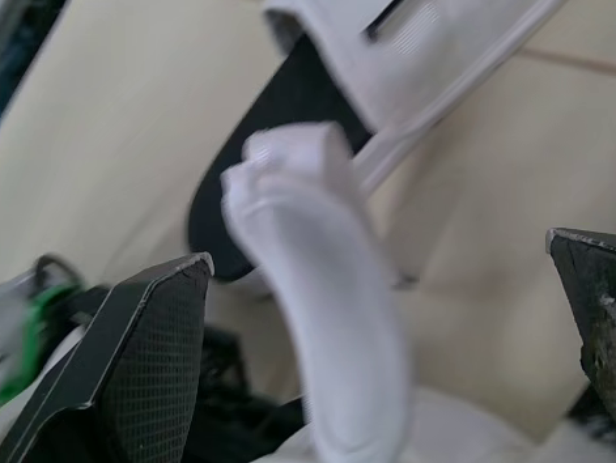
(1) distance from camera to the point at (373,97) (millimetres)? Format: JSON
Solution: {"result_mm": 190}
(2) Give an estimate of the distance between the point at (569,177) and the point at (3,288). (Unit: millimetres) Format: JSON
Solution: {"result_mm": 245}
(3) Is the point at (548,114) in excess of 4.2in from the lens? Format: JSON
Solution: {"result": true}
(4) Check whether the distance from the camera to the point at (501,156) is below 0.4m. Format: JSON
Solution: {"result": true}
